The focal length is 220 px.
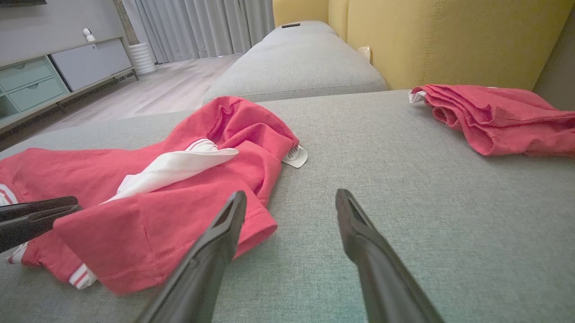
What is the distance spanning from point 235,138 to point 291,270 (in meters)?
0.139

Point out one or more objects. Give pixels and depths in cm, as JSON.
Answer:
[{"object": "yellow backrest", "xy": [449, 41], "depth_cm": 45.2}, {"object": "garment", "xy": [179, 198], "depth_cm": 15.5}]

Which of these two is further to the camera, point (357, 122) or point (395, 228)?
point (357, 122)

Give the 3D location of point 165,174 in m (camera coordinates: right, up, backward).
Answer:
(-0.092, 0.004, -0.166)

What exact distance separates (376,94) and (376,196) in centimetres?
28.2

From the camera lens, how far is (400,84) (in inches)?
22.98

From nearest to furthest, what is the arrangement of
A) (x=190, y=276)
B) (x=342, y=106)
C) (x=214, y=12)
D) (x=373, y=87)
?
(x=190, y=276) < (x=342, y=106) < (x=373, y=87) < (x=214, y=12)

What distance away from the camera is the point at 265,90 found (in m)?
0.610

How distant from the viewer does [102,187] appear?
0.214 meters

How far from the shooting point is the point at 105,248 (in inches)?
5.35

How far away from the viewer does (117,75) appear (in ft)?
7.830

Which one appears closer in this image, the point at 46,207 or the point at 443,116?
the point at 46,207

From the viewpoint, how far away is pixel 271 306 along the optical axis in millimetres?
142

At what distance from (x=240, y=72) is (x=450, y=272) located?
2.449 feet

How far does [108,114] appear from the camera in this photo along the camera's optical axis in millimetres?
1748

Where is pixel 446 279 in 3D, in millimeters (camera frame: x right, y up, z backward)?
(103, -65, -140)

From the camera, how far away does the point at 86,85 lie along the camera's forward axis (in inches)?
79.87

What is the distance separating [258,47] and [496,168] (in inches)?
44.35
